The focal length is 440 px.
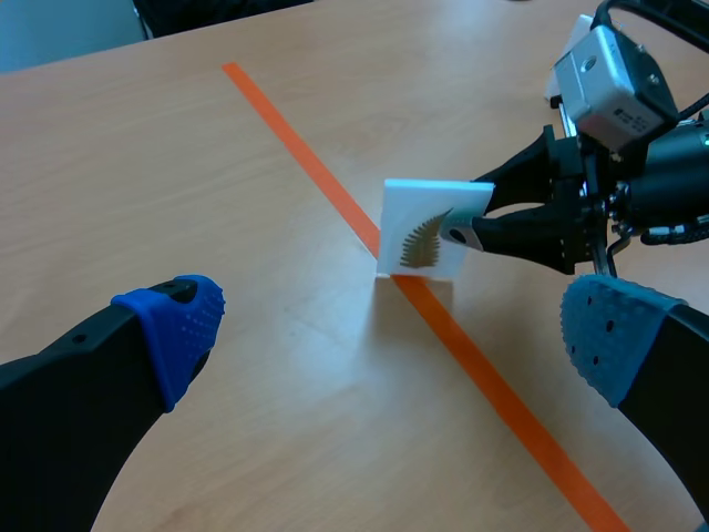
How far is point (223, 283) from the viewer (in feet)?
1.08

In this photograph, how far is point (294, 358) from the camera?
0.30 m

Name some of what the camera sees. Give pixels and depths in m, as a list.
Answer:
- card [427, 224]: 0.291 m

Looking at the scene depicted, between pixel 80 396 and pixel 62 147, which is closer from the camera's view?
pixel 80 396

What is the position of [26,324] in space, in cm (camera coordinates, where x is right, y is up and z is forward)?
(-23.4, -3.5, 30.4)

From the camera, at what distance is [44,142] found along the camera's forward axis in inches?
15.73

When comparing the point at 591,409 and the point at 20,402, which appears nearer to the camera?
the point at 20,402

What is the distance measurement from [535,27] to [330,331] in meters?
0.47

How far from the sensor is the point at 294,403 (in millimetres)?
284

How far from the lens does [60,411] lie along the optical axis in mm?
68

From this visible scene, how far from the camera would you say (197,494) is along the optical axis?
25.3 cm

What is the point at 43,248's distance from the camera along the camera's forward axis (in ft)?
1.11

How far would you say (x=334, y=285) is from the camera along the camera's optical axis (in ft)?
1.09

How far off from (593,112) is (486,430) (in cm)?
19.5

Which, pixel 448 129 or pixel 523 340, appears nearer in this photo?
pixel 523 340

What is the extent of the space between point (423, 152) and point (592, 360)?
33.8 centimetres

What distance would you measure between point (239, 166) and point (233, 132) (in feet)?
0.15

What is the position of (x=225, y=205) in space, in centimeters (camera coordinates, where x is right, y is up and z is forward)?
(-11.2, 5.8, 36.8)
